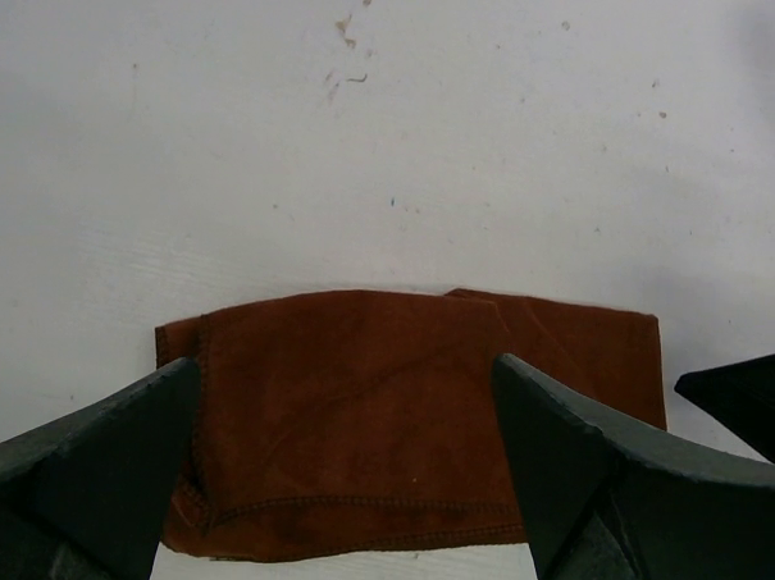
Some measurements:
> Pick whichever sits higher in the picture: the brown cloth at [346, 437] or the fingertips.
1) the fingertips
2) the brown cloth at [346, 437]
1
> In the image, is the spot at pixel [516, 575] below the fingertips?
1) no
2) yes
2
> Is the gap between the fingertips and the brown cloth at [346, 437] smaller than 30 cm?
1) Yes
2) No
1
